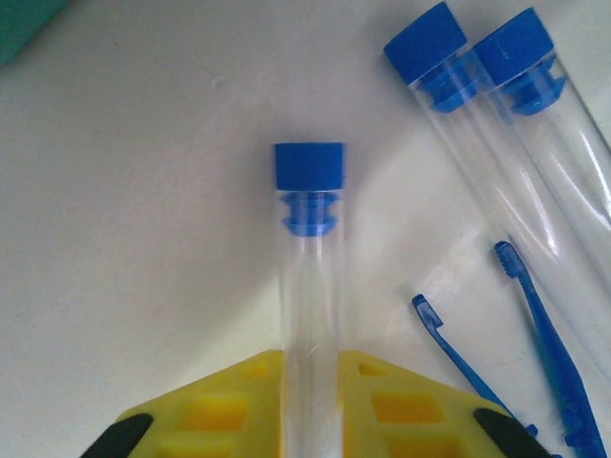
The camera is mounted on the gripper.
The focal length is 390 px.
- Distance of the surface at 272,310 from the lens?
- 9.8 cm
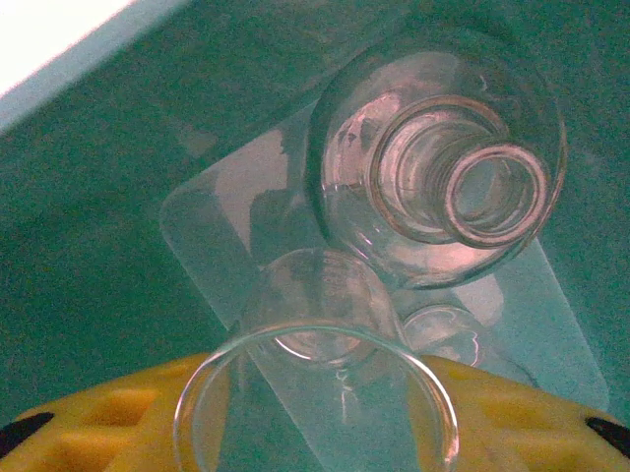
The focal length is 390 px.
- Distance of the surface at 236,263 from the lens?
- 17.4 cm
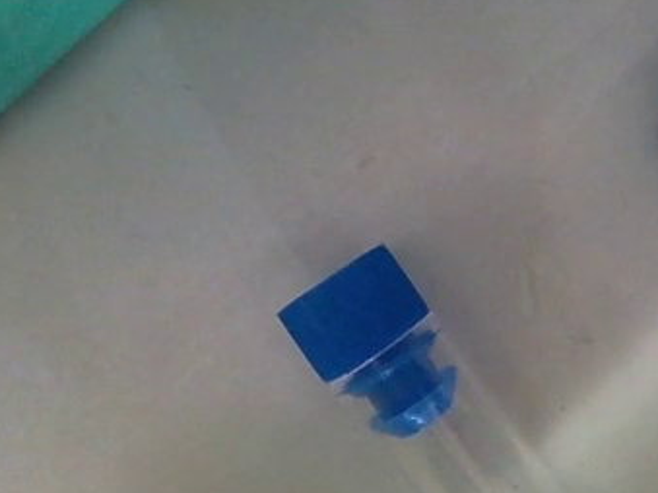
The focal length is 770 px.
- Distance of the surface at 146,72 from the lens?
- 10.1 cm
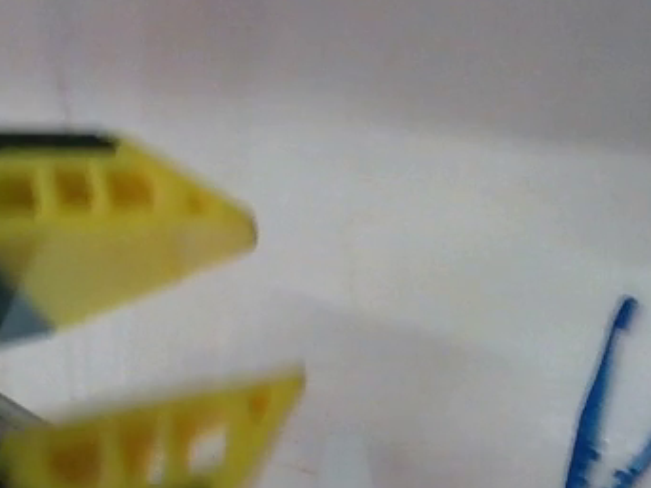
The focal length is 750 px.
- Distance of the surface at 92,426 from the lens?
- 13.3 cm
